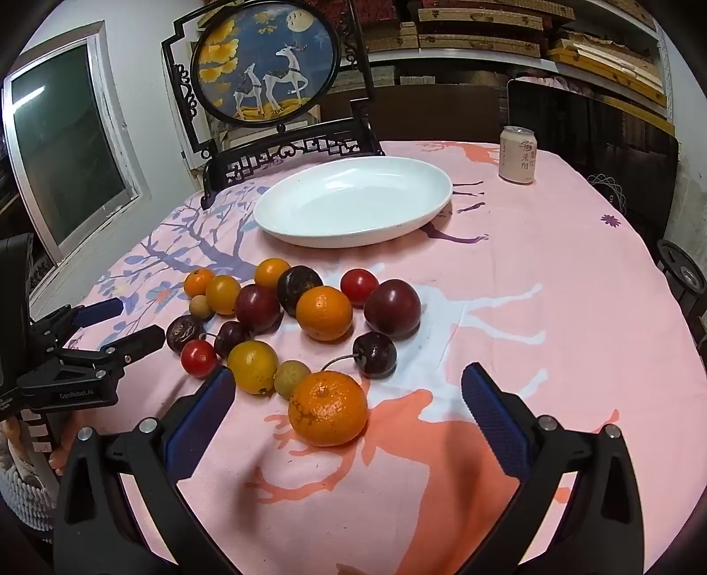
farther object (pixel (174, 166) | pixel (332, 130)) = pixel (174, 166)
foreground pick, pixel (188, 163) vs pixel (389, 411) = pixel (389, 411)
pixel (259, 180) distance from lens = 52.6 cm
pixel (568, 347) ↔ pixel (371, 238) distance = 19.5 cm
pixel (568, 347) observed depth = 15.0 cm
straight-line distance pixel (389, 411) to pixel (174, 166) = 155.4 cm
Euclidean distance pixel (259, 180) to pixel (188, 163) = 107.7 cm
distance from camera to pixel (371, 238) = 24.8 cm
